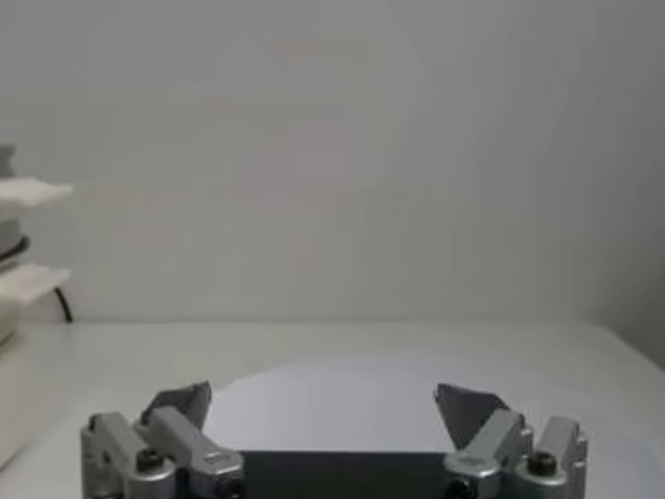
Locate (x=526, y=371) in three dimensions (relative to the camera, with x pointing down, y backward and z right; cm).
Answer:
(11.4, -56.3, 18.1)

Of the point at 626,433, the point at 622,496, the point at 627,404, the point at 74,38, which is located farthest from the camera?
the point at 74,38

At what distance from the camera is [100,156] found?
676 mm

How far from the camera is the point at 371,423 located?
462 millimetres

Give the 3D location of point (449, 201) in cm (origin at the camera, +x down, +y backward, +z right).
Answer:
(-5.4, -68.7, 13.2)

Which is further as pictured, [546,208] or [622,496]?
[546,208]

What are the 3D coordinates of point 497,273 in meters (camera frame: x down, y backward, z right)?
(0.029, -0.706, 0.193)

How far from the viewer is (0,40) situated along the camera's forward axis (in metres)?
0.653

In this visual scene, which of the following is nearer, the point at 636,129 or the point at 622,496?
the point at 622,496

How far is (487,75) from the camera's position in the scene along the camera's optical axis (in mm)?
657

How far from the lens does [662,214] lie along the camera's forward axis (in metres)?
0.695

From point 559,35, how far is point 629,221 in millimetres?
225

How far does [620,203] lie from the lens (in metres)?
0.691

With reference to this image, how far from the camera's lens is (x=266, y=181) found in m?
0.679

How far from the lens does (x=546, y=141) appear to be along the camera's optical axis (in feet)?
2.212

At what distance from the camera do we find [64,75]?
65.9cm

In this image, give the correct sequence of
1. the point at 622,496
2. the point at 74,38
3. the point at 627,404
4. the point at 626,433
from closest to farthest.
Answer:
the point at 622,496 < the point at 626,433 < the point at 627,404 < the point at 74,38

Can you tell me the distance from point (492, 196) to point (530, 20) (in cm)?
19.0

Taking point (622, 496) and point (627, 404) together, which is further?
point (627, 404)

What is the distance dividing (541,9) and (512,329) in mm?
348

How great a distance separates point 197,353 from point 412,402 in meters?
0.242

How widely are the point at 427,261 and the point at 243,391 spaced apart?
1.015 ft

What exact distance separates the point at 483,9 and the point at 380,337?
369 mm
